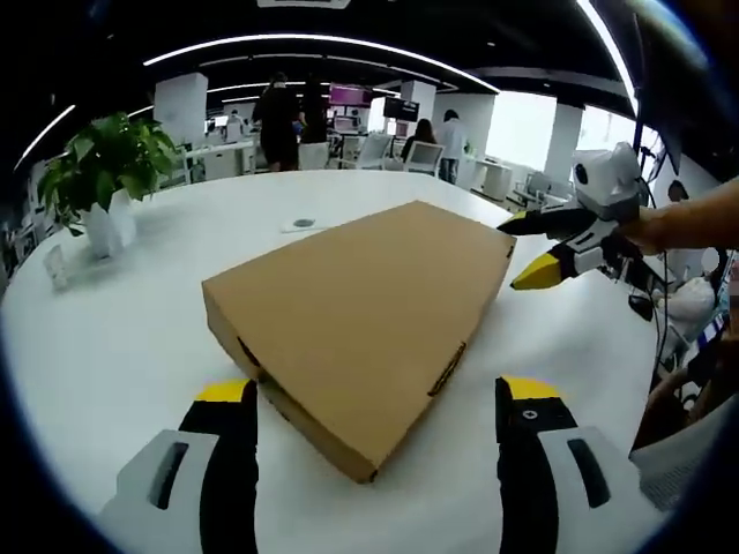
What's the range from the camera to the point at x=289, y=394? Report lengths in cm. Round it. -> About 9 centimetres.
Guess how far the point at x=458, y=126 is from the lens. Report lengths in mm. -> About 2955 millimetres.
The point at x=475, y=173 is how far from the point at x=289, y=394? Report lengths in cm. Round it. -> About 505 centimetres.
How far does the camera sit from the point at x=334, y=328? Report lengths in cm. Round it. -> About 12 centimetres.
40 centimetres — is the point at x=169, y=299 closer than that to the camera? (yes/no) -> Yes.
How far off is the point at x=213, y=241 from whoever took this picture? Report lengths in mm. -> About 364 millimetres.
